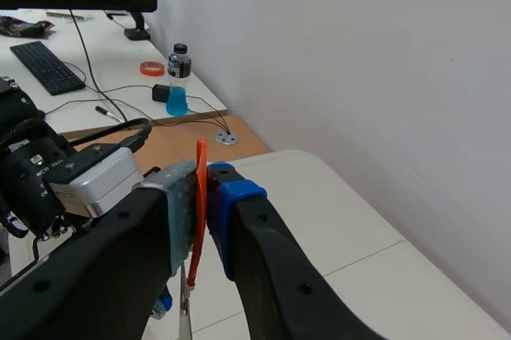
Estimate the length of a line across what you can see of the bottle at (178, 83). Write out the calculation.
Real span: about 22.9 cm
Edge pixels: (177, 116), (180, 43)
Apparent span = sqrt((180 - 177)^2 + (116 - 43)^2) = 73 px
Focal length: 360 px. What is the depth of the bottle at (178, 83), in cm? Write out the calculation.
Distance from the camera = focal length * real span / apparent span = 360 * 22.9 / 73 = 112.9 cm
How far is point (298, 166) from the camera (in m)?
0.691
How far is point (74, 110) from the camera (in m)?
1.081
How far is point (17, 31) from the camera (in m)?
1.418
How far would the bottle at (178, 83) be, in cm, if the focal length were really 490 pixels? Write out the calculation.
Distance from the camera = focal length * real span / apparent span = 490 * 22.9 / 73 = 153.7 cm
